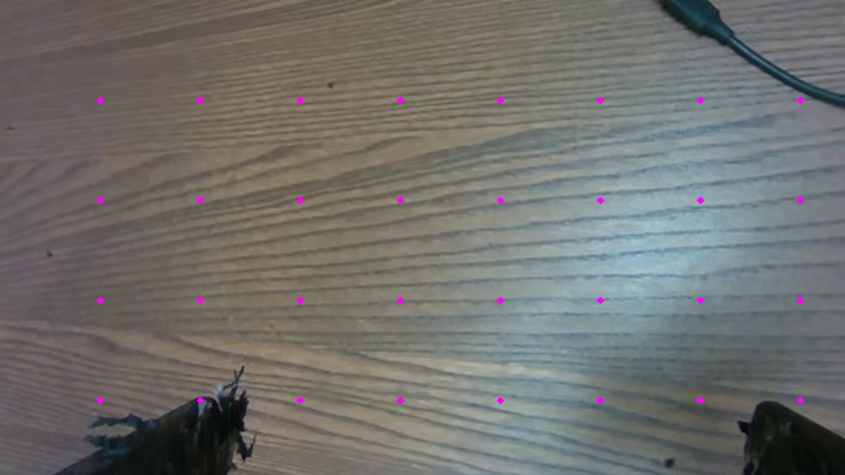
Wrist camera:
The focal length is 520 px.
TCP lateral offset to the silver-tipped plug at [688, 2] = 3.5 inches right
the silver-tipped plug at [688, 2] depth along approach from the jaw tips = 7.7 inches
